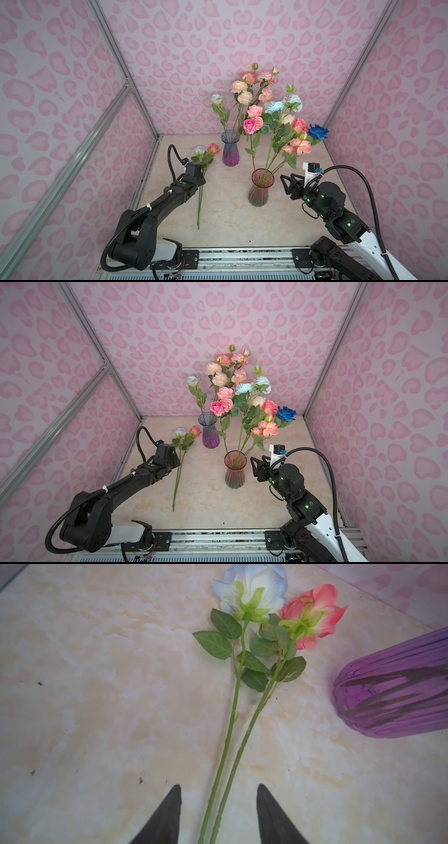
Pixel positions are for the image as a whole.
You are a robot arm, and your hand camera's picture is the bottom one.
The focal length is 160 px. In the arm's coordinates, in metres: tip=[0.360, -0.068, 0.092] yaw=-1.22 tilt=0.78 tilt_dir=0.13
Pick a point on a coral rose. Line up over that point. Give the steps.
Coral rose: pixel (317, 610)
Where the gripper would land: (200, 776)
Error right in the picture ≈ 0.149 m
Error up in the picture ≈ 0.195 m
Picture right, in the arm's axes = (cos(yaw), sin(yaw)) = (cos(-1.22), sin(-1.22)) = (0.344, -0.939)
Picture up, in the arm's axes = (-sin(yaw), cos(yaw)) = (0.939, 0.344)
Move = error right * picture right + error up * picture up = 0.149 * (0.344, -0.939) + 0.195 * (0.939, 0.344) = (0.234, -0.073) m
New position = tip + move = (0.360, -0.068) + (0.234, -0.073) = (0.594, -0.141) m
Length of the move = sqrt(0.234^2 + (-0.073)^2) = 0.245 m
Already lined up (within 0.02 m)? 0.245 >= 0.02, so no
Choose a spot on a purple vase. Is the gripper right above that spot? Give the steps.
Purple vase: pixel (392, 695)
Where the gripper would land: (200, 776)
Error right in the picture ≈ 0.193 m
Error up in the picture ≈ 0.075 m
Picture right, in the arm's axes = (cos(yaw), sin(yaw)) = (cos(-1.22), sin(-1.22)) = (0.344, -0.939)
Picture up, in the arm's axes = (-sin(yaw), cos(yaw)) = (0.939, 0.344)
Move = error right * picture right + error up * picture up = 0.193 * (0.344, -0.939) + 0.075 * (0.939, 0.344) = (0.137, -0.155) m
New position = tip + move = (0.360, -0.068) + (0.137, -0.155) = (0.497, -0.223) m
Length of the move = sqrt(0.137^2 + (-0.155)^2) = 0.207 m
Lined up (within 0.02 m)? 0.207 >= 0.02, so no
